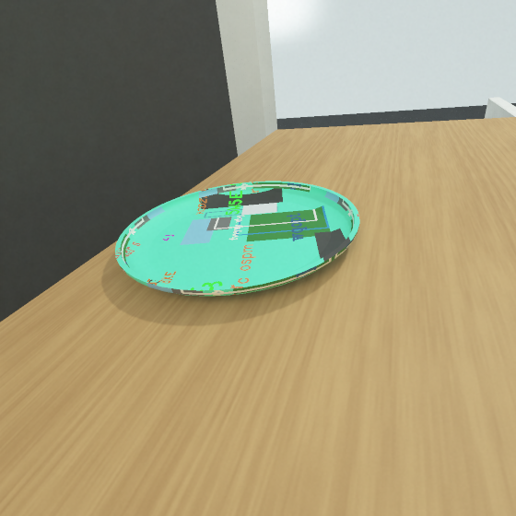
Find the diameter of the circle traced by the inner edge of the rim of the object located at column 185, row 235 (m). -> 0.181 meters
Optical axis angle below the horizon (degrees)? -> 30 deg
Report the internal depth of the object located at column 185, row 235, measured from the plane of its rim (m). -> 0.013 meters
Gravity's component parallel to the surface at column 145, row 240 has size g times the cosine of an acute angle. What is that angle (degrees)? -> 69 deg
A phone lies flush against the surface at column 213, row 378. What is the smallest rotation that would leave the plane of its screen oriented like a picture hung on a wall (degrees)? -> 90 deg
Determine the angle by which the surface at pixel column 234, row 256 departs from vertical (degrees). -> 90 deg
